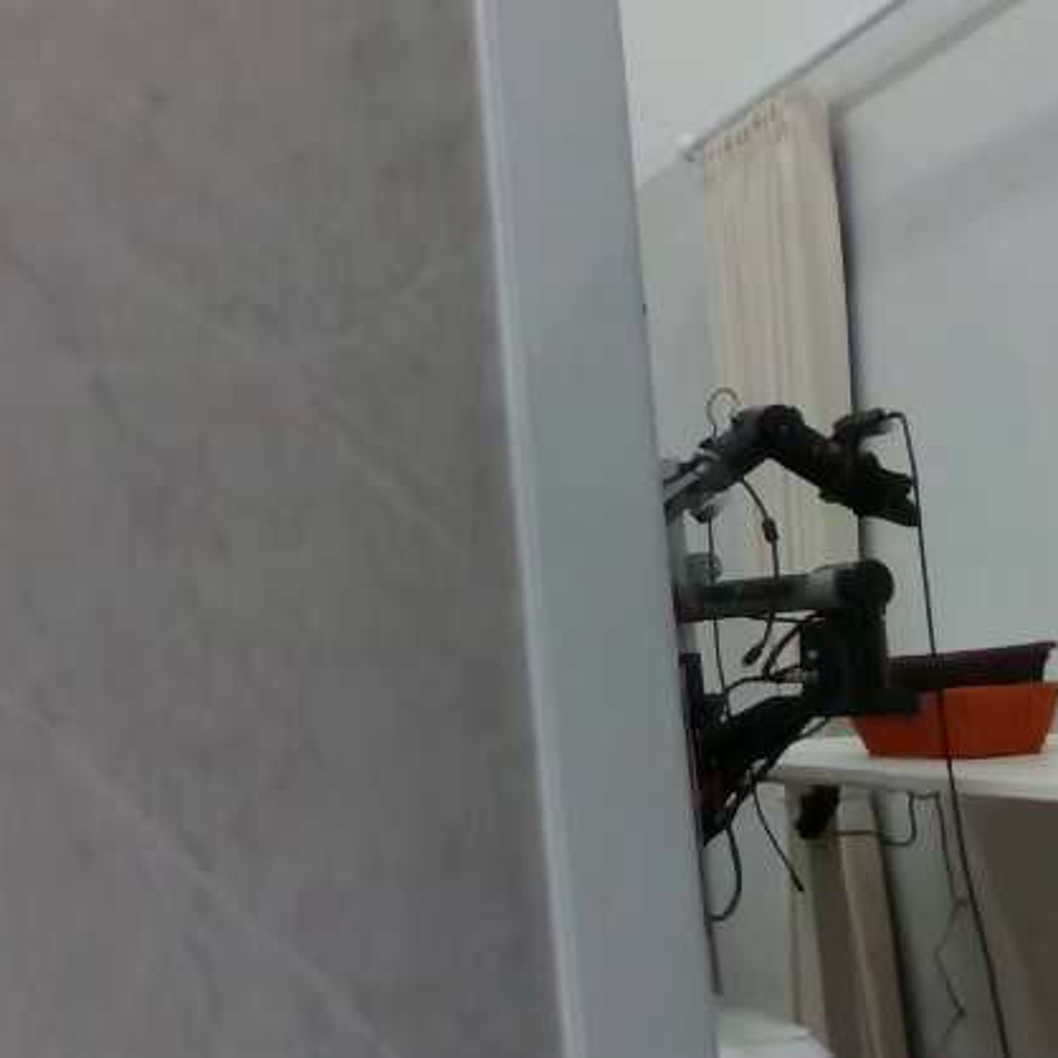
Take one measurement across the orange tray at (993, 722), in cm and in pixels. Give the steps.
Real span ~ 9.2 cm
Edge pixels: (959, 690), (963, 758)
Span in pixels = sqrt((963 - 959)**2 + (758 - 690)**2) = 68 px
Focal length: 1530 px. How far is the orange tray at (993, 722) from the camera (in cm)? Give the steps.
Distance = focal length * real span / span in pixels = 1530 * 9.2 / 68 = 207.0 cm
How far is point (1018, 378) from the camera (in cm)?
262.3
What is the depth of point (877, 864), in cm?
263.3
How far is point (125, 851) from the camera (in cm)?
54.2
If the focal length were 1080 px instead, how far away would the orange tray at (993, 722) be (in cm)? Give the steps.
Distance = focal length * real span / span in pixels = 1080 * 9.2 / 68 = 146.1 cm
